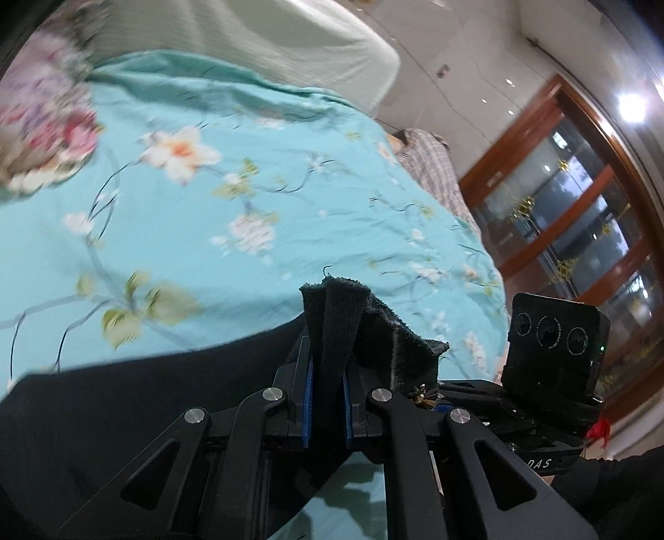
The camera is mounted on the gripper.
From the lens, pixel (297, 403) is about 7.1 cm away.
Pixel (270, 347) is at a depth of 19.5 cm.
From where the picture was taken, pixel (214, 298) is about 19.2 cm away.
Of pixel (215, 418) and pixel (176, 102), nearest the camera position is pixel (215, 418).
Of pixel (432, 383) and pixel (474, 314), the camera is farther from pixel (474, 314).
